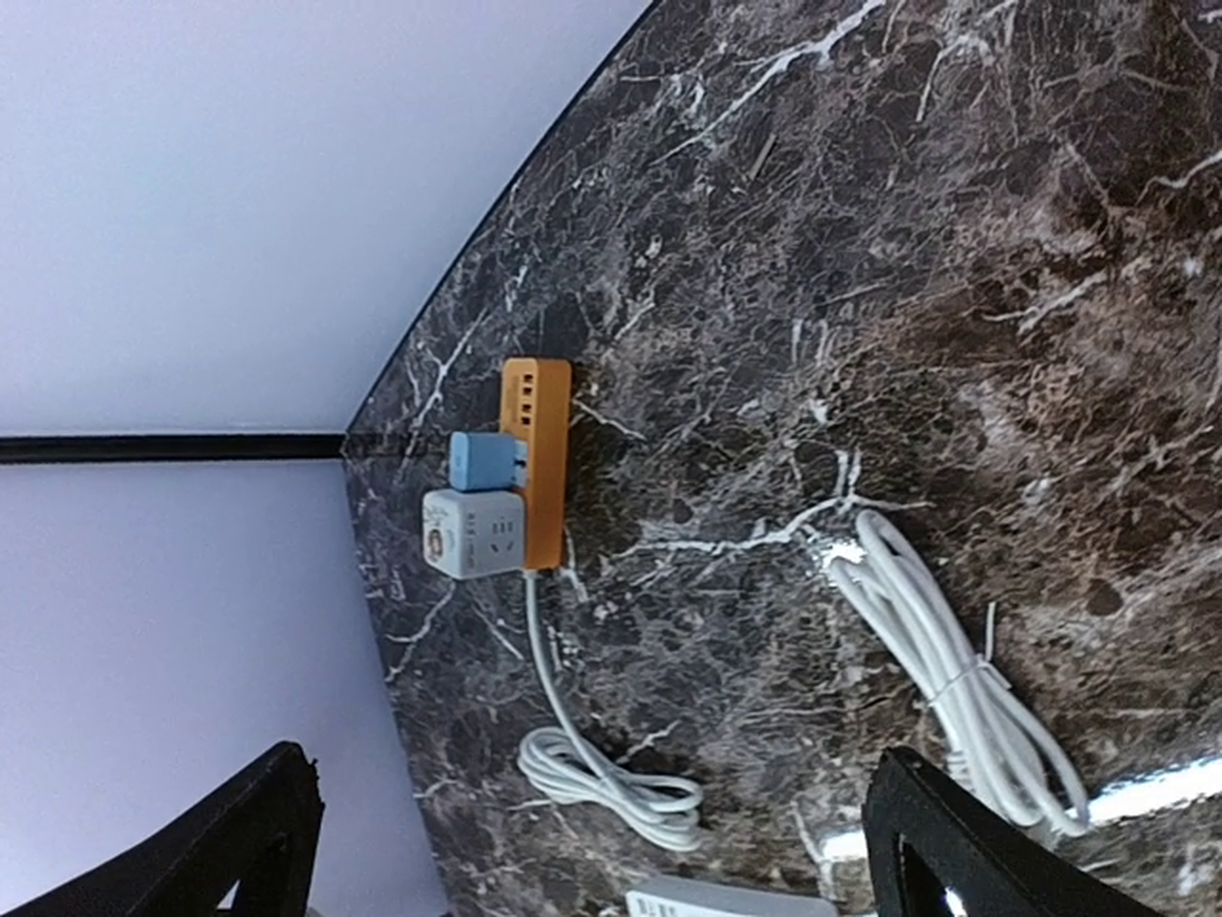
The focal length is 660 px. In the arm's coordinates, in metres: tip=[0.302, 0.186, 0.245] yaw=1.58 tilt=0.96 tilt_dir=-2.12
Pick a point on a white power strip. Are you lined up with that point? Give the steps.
White power strip: pixel (676, 893)
Where the gripper would land if it went straight down: (1011, 577)
Offset right in the picture ≈ -0.181 m
Offset up in the picture ≈ -0.239 m
Picture right, in the arm's axes = (cos(yaw), sin(yaw)) = (cos(1.58), sin(1.58)) = (-0.009, 1.000)
Picture up, in the arm's axes = (-sin(yaw), cos(yaw)) = (-1.000, -0.009)
Move = offset right * picture right + offset up * picture up = -0.181 * (-0.009, 1.000) + (-0.239) * (-1.000, -0.009) = (0.241, -0.179) m
New position = tip + move = (0.302, 0.186) + (0.241, -0.179) = (0.543, 0.007) m
Distance to move = sqrt(0.241^2 + (-0.179)^2) = 0.300 m
Lined up (within 0.02 m)? 0.300 >= 0.02, so no
